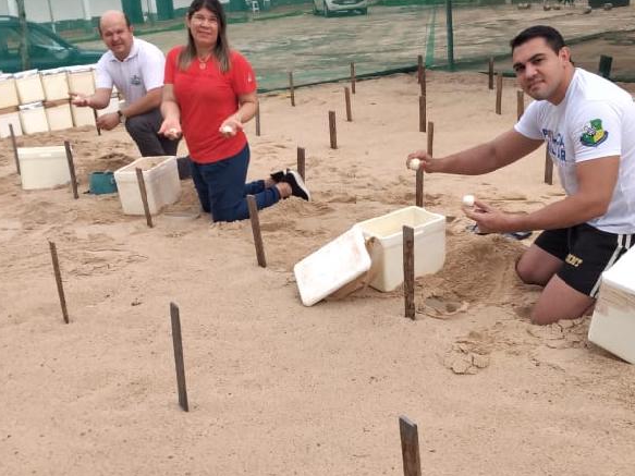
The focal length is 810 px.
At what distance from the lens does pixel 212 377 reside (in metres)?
3.25

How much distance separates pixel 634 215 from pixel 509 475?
53.4 inches

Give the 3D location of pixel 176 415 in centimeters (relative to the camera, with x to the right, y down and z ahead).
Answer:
(-52, 66, 300)

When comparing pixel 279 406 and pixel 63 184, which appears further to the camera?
pixel 63 184

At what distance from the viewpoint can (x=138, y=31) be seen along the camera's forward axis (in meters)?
11.9

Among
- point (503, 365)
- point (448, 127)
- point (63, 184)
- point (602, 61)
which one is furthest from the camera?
point (602, 61)

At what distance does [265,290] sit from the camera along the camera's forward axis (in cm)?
405

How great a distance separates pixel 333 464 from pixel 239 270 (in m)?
1.83

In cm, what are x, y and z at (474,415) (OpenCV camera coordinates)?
(56, 63, 287)

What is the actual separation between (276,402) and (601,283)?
1.30 meters

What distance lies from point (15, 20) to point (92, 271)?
6.29m

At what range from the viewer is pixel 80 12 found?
1221cm

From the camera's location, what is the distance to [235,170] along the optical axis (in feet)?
16.3

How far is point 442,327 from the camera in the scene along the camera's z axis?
350 centimetres

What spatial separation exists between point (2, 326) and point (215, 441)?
1.59m

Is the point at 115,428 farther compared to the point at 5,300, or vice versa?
the point at 5,300

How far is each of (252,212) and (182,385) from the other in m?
1.46

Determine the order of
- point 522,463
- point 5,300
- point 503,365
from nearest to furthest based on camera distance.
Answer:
1. point 522,463
2. point 503,365
3. point 5,300

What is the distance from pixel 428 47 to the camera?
11.6 m

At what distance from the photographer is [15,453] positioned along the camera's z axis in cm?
284

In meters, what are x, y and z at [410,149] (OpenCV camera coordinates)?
(0.81, -0.77, 7.07)

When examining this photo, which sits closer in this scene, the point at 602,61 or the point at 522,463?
the point at 522,463

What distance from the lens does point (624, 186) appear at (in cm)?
330
